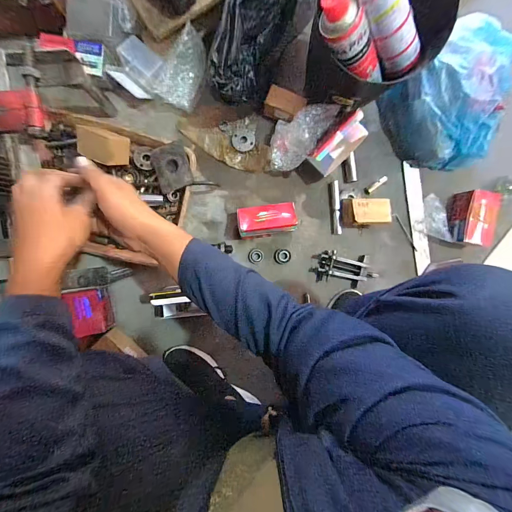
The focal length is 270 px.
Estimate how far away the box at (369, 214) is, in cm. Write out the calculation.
Edges: (340, 213), (392, 213)
Real size ≈ 12.3 cm
Size in pixels = 392 − 340 = 52 px
Distance = focal length × real size / size in pixels = 270 × 12.3 / 52 = 63.9 cm
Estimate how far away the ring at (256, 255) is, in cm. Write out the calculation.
Edges: (247, 256), (263, 256)
Real size ≈ 4.0 cm
Size in pixels = 263 − 247 = 16 px
Distance = focal length × real size / size in pixels = 270 × 4.0 / 16 = 67.5 cm
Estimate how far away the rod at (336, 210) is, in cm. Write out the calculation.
Edges: (333, 180), (337, 235)
Real size ≈ 13.6 cm
Size in pixels = √((337 − 333)² + (235 − 180)²) = 55 px
Distance = focal length × real size / size in pixels = 270 × 13.6 / 55 = 66.8 cm
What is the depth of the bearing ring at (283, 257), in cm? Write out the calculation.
Edges: (273, 256), (291, 256)
Real size ≈ 4.5 cm
Size in pixels = 291 − 273 = 18 px
Distance = focal length × real size / size in pixels = 270 × 4.5 / 18 = 67.5 cm
